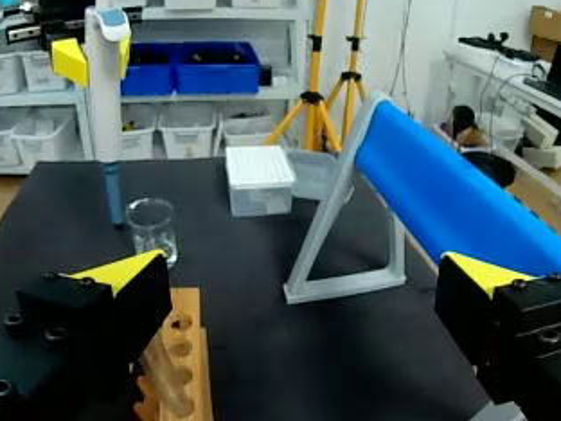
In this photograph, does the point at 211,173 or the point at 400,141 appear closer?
the point at 400,141

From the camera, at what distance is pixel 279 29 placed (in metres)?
2.182

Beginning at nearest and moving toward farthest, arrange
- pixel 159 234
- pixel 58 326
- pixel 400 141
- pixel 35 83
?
pixel 58 326
pixel 400 141
pixel 159 234
pixel 35 83

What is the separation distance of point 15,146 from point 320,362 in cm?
207.4

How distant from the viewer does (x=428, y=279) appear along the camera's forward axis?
51.3 centimetres

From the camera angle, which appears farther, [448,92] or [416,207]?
[448,92]

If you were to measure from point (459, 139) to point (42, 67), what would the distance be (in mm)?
2471

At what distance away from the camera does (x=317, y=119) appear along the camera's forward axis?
191.8cm

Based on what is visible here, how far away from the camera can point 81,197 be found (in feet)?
2.080

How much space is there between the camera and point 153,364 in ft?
0.737

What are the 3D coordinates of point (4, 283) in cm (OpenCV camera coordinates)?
(-39.3, 13.0, 43.6)

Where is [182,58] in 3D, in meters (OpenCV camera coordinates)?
(-0.574, -0.843, 1.993)

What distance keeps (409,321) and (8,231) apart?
625mm

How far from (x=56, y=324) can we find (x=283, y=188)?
1.793 feet

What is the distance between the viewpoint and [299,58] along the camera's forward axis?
2189mm

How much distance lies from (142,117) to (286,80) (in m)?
0.876

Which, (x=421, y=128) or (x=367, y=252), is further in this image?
(x=367, y=252)

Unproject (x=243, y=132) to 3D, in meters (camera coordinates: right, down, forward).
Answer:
(-0.219, -0.457, 2.199)

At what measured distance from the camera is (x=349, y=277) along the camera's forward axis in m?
0.502

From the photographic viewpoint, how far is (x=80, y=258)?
1.670ft

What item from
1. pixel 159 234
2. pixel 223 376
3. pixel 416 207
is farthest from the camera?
pixel 159 234

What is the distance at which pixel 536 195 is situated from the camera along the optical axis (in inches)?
82.57

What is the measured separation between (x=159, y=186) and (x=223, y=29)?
5.892 feet
